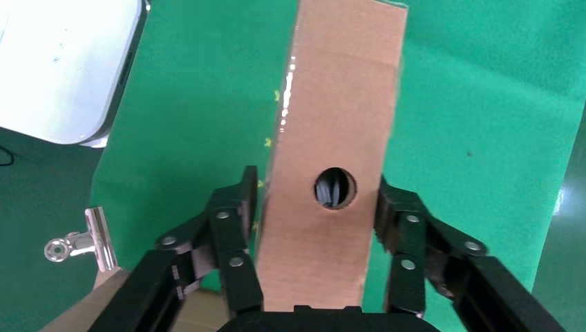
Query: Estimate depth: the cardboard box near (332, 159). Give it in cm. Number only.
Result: 13.5
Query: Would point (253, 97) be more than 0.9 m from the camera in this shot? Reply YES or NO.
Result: NO
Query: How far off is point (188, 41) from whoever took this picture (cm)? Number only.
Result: 38.1
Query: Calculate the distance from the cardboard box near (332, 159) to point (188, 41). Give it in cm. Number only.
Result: 32.9
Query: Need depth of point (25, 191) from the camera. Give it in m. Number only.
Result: 1.056
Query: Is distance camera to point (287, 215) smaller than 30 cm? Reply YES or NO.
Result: YES
